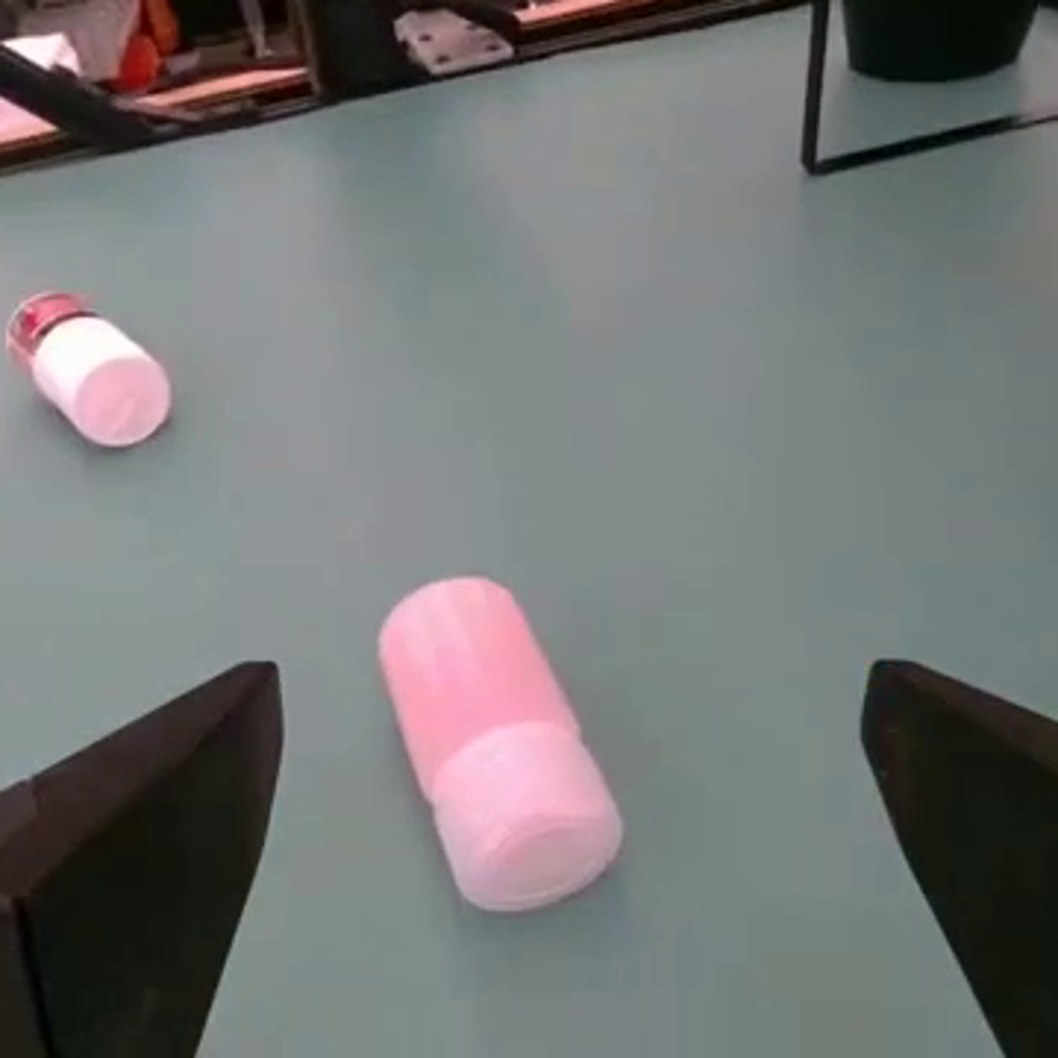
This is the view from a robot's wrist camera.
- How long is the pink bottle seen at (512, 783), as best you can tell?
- around 6.8 cm
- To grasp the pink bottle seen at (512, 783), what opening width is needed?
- around 3.1 cm
